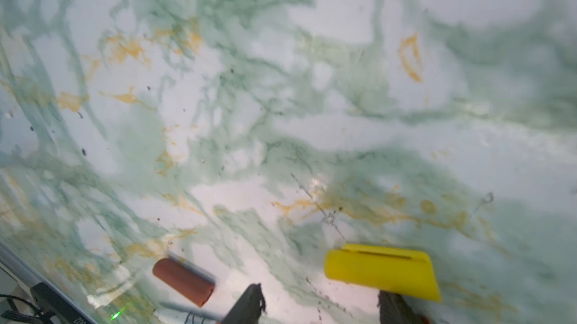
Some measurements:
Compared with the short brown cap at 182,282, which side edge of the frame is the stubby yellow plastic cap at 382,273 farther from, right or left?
left

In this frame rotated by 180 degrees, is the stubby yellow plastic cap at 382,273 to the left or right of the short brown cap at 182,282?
left

